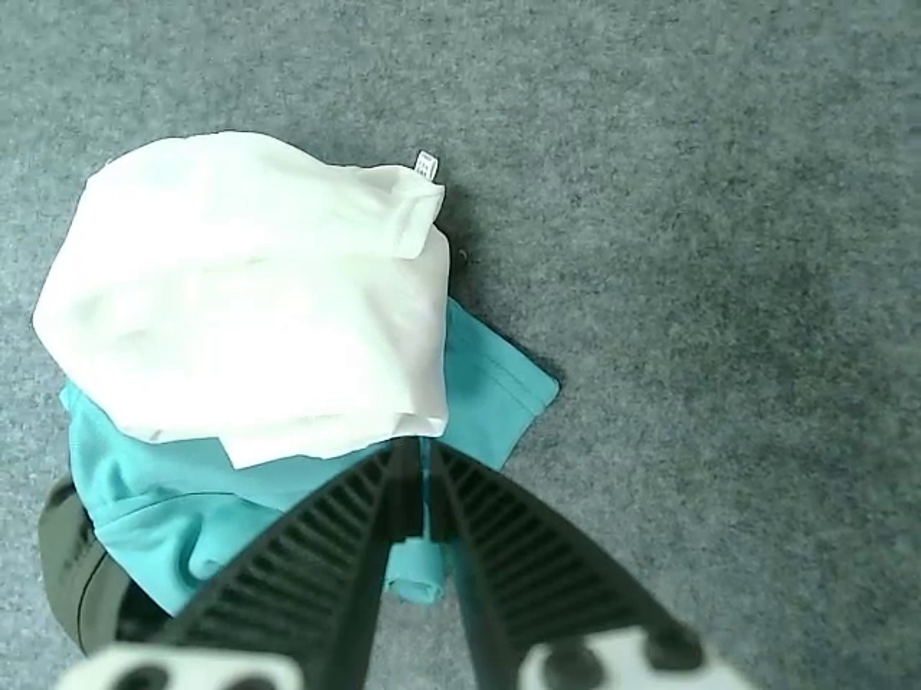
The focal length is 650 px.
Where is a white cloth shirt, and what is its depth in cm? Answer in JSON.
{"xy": [245, 293], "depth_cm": 22.7}
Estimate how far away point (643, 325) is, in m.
0.277
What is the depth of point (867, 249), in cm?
27.0
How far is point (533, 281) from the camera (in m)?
0.282
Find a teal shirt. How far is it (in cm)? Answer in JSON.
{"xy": [170, 506], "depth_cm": 24.8}
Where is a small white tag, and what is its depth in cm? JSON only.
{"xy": [426, 164], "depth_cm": 28.3}
